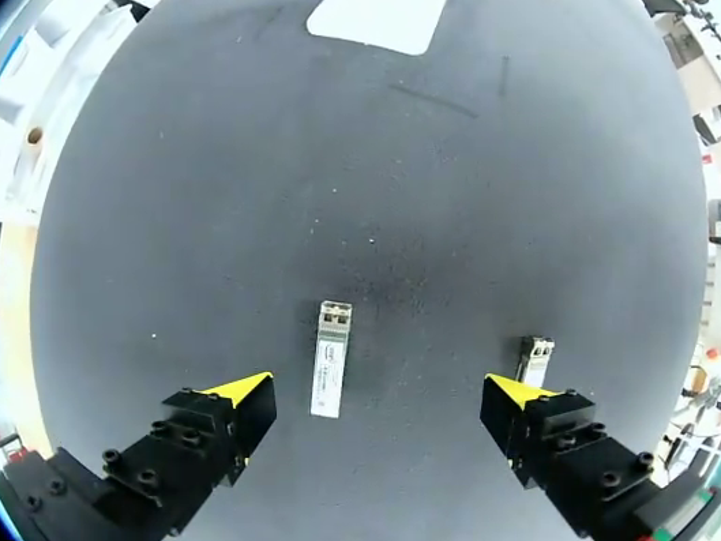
Is the spot at pixel (x=528, y=409) nearer the camera than the spot at pixel (x=327, y=162) is? (yes/no)
Yes
Where along the depth axis is the spot at pixel (x=296, y=364), counting from the camera? Give it in centimeters.
13.6 centimeters
Is the spot at pixel (x=340, y=47) at less than 30 centimeters from the camera? (yes/no)
Yes
Length of the straight line joining the spot at pixel (x=566, y=142) and the spot at pixel (x=301, y=365)? Give it in centimeters.
21.1 centimeters
Compute the depth of the spot at pixel (x=566, y=142) in camera coordinates. Give it in centimeters.
14.0 centimeters
What is the distance between the spot at pixel (x=296, y=364) and the spot at pixel (x=327, y=162), measured point to point? Give it in centimeters.
10.2 centimeters
Using depth, how far is the spot at pixel (x=340, y=47) from the spot at pixel (x=528, y=409)? Give it in centimeters.
20.3 centimeters
What distance is the spot at pixel (x=342, y=29) from the camera at? Give it in centimeters.
13.6 centimeters
